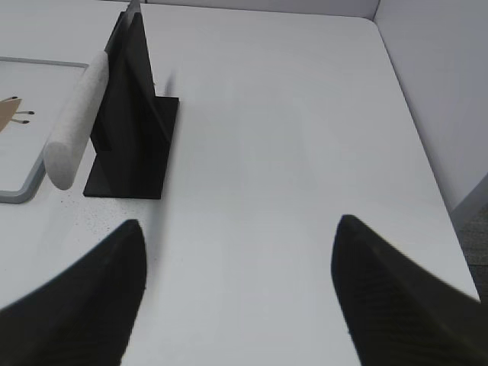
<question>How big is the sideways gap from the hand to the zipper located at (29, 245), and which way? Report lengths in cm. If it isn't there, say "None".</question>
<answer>None</answer>
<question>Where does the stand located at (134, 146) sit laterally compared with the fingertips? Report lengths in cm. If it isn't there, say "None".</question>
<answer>10.7 cm left.</answer>
